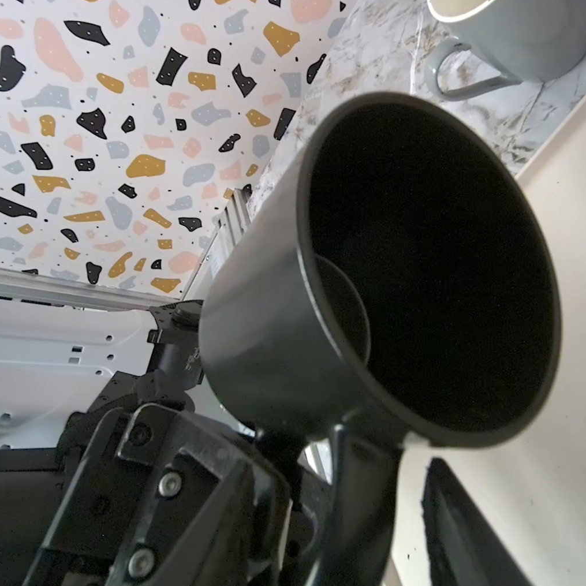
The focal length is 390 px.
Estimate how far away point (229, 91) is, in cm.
62.0
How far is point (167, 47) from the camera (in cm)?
55.6
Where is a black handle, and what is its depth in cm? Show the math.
Position in the image: (358, 529)
Edge pixels: (326, 517), (393, 530)
Size in the image = sqrt((393 - 326)**2 + (530 - 517)**2) = 68 px
True size ~ 1.4 cm
Depth = focal length * true size / size in the image = 390 * 1.4 / 68 = 8.0 cm
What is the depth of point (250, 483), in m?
0.090
